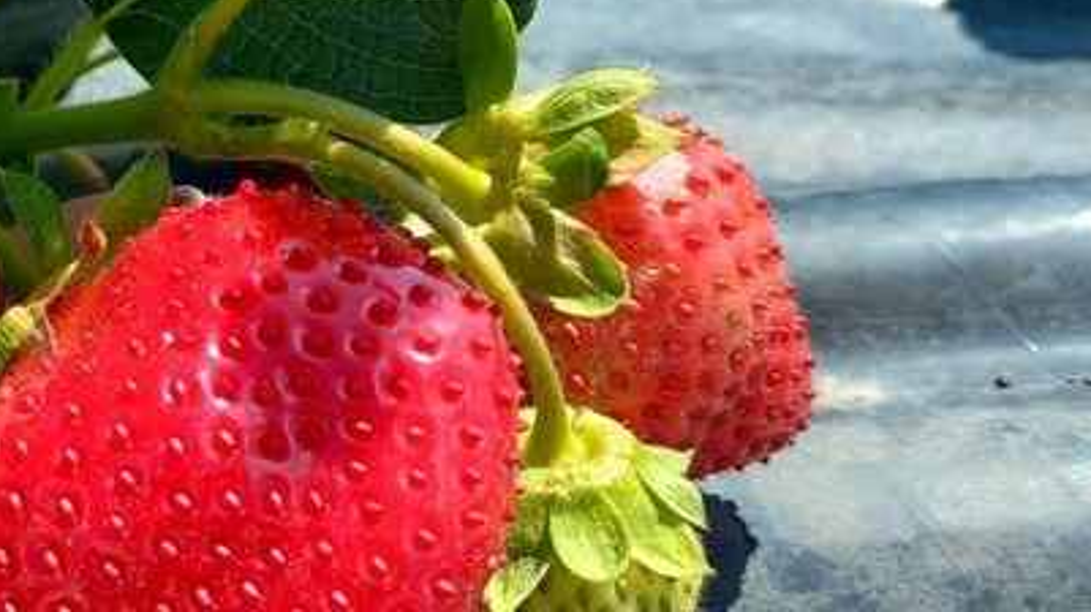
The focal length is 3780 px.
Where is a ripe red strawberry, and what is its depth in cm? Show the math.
Position in the image: (692, 314)
Endpoints: (673, 121), (711, 474)
Size in the image = √((711 - 673)² + (474 - 121)²) = 355 px
Physical size ≈ 2.9 cm
Distance = focal length · physical size / size in the image = 3780 · 2.9 / 355 = 30.9 cm
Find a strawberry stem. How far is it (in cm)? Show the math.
Position in the image: (485, 284)
Endpoints: (336, 140), (569, 436)
Size in the image = √((569 - 336)² + (436 - 140)²) = 377 px
Physical size ≈ 2.9 cm
Distance = focal length · physical size / size in the image = 3780 · 2.9 / 377 = 29.1 cm
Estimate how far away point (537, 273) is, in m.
0.300
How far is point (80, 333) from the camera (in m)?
0.301
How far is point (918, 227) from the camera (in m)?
0.385
